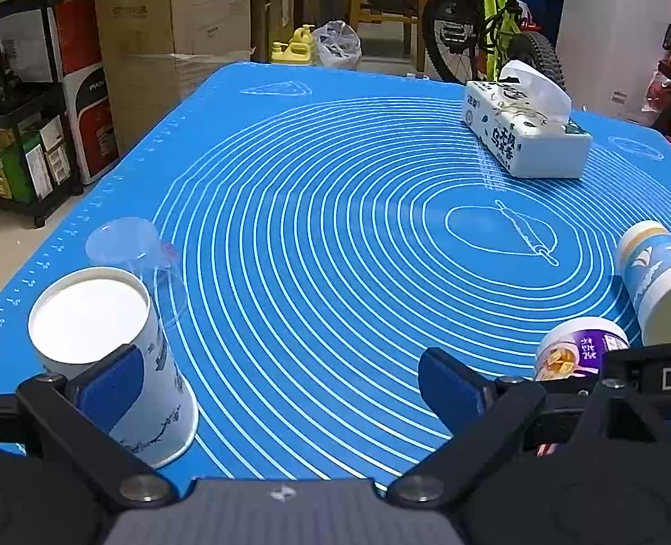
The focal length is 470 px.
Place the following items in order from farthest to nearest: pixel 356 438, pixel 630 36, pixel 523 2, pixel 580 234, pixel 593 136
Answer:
pixel 523 2 > pixel 630 36 > pixel 593 136 > pixel 580 234 > pixel 356 438

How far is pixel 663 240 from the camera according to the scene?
26.3cm

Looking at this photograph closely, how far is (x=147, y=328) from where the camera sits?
0.16 meters

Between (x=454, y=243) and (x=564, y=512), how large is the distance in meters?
0.29

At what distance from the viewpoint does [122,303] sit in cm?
16.5

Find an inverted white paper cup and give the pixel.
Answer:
[105, 347]

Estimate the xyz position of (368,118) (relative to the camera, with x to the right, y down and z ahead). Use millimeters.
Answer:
(37, -166, 489)

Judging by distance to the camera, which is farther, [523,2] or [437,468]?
[523,2]

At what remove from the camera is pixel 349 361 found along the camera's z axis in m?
0.25

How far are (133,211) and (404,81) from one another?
16.44 inches

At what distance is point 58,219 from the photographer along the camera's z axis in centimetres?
102.6

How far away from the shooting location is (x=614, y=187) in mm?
423

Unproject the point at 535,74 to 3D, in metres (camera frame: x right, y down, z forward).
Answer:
(0.191, -0.179, 0.382)

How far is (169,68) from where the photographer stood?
3.077 ft

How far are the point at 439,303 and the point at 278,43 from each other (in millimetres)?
1441

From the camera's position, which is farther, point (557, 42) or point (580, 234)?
point (557, 42)

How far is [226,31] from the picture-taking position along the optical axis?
1082mm

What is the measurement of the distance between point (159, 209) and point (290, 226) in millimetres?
105
